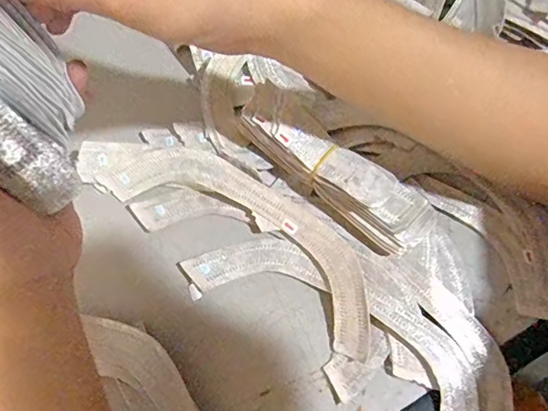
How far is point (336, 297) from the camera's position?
30.6 cm

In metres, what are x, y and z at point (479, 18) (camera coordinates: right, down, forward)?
(0.160, -0.144, 0.365)

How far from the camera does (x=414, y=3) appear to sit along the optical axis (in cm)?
38.6

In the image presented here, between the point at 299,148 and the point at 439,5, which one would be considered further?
the point at 439,5

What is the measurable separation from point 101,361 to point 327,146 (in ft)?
0.66

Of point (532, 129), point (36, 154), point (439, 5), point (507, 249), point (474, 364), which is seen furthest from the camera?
point (439, 5)

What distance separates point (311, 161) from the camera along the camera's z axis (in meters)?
0.31

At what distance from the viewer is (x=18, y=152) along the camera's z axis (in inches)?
8.56

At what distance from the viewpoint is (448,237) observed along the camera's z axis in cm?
32.5

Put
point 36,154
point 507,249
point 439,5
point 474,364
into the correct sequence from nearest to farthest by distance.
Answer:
point 36,154, point 474,364, point 507,249, point 439,5

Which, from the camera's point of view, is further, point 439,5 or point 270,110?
point 439,5

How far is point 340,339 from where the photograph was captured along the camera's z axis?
0.30 metres

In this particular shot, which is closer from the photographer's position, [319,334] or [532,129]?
[532,129]

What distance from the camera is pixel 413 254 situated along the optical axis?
1.018 ft

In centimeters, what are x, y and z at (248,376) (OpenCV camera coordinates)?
(-1.6, 11.1, 29.9)

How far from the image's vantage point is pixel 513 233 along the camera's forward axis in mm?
326

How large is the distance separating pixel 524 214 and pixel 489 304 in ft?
0.23

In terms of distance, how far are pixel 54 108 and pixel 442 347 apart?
0.26 meters

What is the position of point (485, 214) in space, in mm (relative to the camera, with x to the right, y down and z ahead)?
(153, 7, 333)

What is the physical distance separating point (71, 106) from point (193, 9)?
0.287 ft

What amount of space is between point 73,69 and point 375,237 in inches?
8.08

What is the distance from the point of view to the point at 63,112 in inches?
9.36
